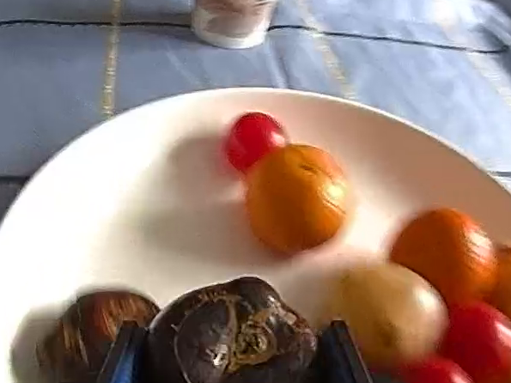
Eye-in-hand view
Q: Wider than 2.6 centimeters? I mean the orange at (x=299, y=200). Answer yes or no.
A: Yes
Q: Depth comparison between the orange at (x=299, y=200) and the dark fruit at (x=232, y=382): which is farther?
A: The orange
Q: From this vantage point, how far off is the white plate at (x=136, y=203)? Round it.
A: 23 centimeters
